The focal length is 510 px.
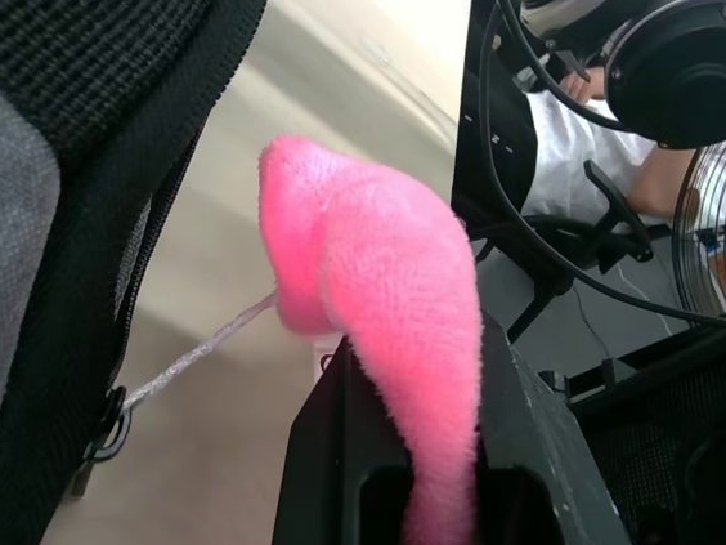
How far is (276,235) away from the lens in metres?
0.081

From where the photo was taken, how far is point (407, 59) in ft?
1.170

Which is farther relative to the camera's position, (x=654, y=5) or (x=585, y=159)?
(x=585, y=159)

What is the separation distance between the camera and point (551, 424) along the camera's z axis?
0.062 m

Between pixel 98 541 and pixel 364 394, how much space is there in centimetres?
8.8

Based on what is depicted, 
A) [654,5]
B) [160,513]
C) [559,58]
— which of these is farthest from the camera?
[559,58]

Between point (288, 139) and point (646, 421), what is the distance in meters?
0.537

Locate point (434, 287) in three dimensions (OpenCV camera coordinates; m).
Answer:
(0.009, 0.002, 0.063)

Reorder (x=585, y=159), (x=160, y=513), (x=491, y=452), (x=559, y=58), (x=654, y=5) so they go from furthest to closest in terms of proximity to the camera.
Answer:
(x=585, y=159), (x=559, y=58), (x=654, y=5), (x=160, y=513), (x=491, y=452)

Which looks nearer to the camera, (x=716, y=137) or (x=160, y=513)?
(x=160, y=513)

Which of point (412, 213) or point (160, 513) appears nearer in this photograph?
point (412, 213)

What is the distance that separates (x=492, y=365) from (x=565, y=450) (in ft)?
0.043

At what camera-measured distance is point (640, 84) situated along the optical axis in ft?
0.710

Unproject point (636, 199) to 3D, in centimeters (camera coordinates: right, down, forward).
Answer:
(58.4, -15.7, 105.7)

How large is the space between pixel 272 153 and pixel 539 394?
54 mm

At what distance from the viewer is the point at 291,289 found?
0.273ft

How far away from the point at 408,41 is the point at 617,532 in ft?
1.240

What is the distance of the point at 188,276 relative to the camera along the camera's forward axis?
0.162 m

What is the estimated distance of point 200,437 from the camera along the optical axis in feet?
0.448

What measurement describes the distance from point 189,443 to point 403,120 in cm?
23.4

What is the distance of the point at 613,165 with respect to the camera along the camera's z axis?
1087 mm

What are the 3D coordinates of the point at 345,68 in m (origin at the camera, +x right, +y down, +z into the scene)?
(-0.010, -0.119, 0.295)

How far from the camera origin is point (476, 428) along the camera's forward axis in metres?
0.060
